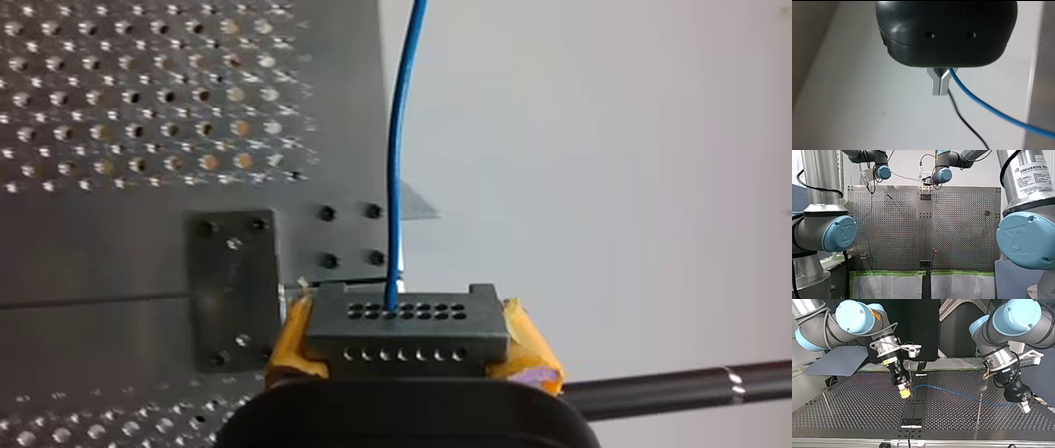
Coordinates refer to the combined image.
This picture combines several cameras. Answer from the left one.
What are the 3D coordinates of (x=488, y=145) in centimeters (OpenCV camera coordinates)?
(6.1, -6.5, 38.2)

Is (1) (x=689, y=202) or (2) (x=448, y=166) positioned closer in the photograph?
(2) (x=448, y=166)

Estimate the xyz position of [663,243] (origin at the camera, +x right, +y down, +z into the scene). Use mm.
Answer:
(190, 3, 405)

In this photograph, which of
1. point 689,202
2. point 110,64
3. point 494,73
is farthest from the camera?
point 689,202

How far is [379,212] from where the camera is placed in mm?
358

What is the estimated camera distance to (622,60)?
0.39 metres

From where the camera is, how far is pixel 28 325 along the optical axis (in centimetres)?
33.5

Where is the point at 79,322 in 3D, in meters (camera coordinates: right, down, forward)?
(-0.191, 0.049, 0.338)

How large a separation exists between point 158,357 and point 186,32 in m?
0.20

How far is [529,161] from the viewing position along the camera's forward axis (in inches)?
15.26

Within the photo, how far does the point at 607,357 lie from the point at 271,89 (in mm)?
295

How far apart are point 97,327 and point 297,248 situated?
127 mm

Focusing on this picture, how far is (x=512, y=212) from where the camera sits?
388 millimetres

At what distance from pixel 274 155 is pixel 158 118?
7.2cm

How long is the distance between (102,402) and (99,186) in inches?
5.16

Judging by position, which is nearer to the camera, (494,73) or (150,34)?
(150,34)

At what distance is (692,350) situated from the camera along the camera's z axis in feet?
1.36

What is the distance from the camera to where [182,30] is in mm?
338

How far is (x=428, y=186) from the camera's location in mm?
379

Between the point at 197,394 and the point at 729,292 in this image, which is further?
the point at 729,292

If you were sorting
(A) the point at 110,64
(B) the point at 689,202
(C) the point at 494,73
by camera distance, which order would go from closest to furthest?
(A) the point at 110,64 → (C) the point at 494,73 → (B) the point at 689,202

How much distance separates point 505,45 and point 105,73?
251 millimetres

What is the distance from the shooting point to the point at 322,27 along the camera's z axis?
349 mm
